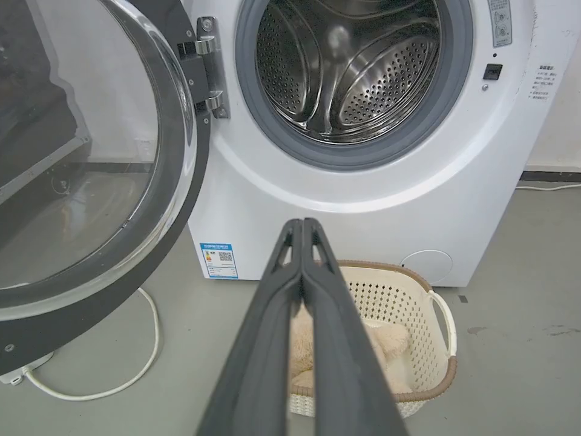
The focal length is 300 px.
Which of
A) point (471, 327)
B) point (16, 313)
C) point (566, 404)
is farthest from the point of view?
point (471, 327)

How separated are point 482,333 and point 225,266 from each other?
1.855ft

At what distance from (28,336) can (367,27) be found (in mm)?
827

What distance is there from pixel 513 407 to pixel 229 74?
0.725 meters

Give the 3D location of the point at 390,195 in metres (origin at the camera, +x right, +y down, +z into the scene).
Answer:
(0.182, -0.041, 0.531)

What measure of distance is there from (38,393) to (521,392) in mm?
879

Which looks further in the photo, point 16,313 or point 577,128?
point 577,128

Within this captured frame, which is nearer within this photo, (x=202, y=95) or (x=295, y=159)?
(x=202, y=95)

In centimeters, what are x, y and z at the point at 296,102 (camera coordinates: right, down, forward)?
(1.7, -31.7, 80.5)

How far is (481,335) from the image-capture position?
0.588 m

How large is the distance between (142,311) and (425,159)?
67.0 centimetres

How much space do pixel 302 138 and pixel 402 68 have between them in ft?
1.331

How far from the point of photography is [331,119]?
0.837 meters

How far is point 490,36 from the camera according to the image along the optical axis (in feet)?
1.212

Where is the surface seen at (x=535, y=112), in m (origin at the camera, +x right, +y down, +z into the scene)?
(0.364, -0.156, 0.402)

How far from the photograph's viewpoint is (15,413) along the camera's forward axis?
525 mm

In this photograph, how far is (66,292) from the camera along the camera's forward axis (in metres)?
0.260

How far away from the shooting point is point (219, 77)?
1.452ft

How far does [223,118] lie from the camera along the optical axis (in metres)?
0.483

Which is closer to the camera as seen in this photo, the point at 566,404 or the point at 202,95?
the point at 202,95

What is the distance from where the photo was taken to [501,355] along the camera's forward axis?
21.64 inches

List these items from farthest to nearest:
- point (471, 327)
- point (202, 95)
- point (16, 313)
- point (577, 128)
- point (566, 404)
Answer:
1. point (577, 128)
2. point (471, 327)
3. point (566, 404)
4. point (202, 95)
5. point (16, 313)

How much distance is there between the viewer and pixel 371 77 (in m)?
0.747
